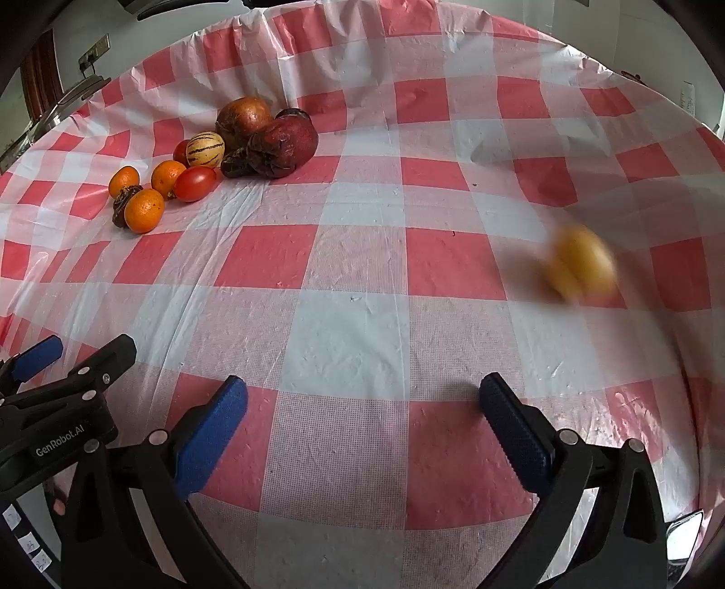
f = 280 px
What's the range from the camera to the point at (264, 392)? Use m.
0.115 metres
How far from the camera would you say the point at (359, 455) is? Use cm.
9.9 centimetres
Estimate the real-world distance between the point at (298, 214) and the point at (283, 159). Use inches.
2.2 inches
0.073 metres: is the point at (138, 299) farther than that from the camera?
Yep
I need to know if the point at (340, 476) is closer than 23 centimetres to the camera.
Yep
